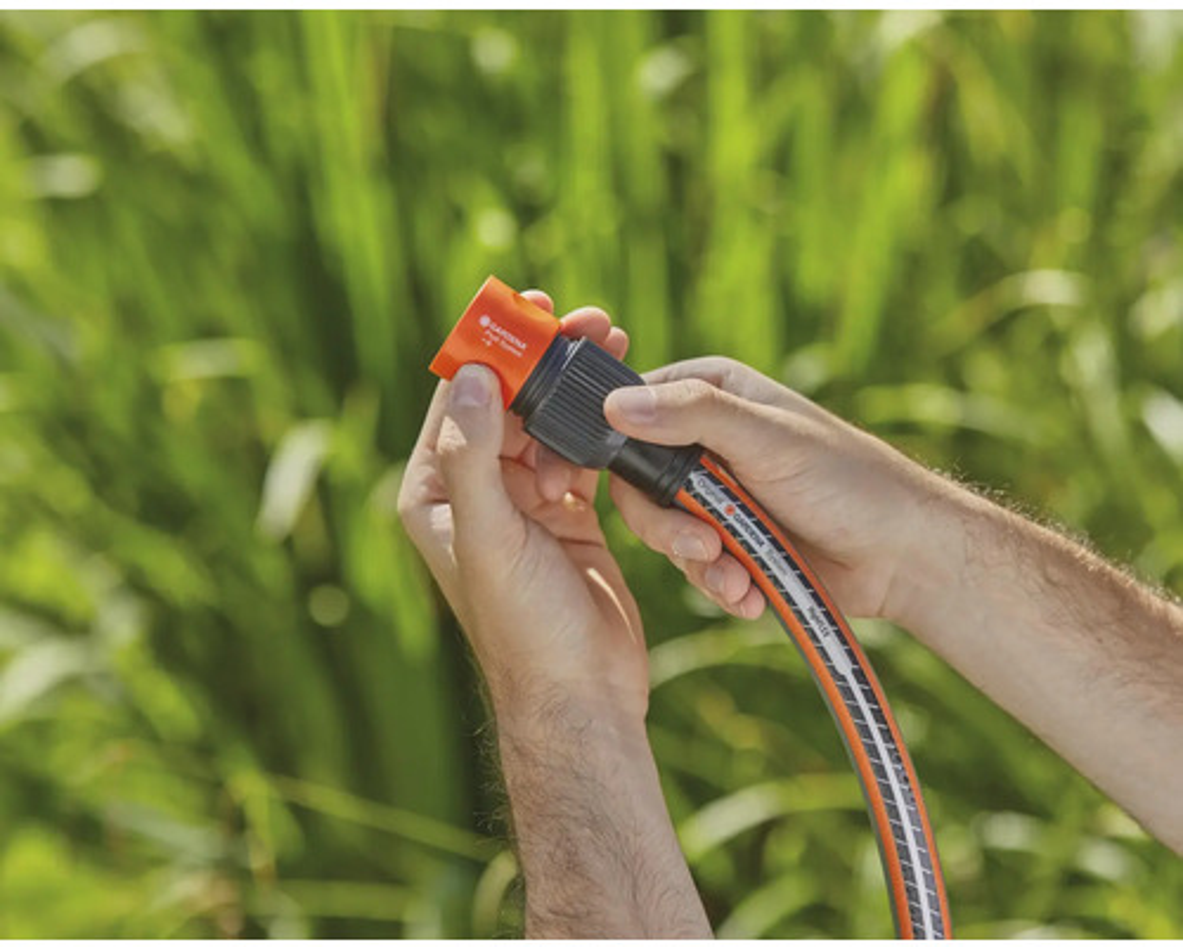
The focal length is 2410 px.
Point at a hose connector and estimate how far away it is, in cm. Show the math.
Position in the image: (559, 389)
Edges: (467, 308), (677, 488)
Span in pixels = √((677 − 467)² + (488 − 308)²) = 277 px
True span ≈ 8.1 cm
Distance = focal length × true span / span in pixels = 2410 × 8.1 / 277 = 70.5 cm
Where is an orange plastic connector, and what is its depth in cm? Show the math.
Position in the image: (498, 337)
Edges: (431, 368), (550, 313)
Span in pixels = √((550 − 431)² + (368 − 313)²) = 131 px
True span ≈ 3.8 cm
Distance = focal length × true span / span in pixels = 2410 × 3.8 / 131 = 69.9 cm
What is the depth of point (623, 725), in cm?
77.8
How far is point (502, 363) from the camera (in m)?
0.701
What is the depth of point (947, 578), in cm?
80.9
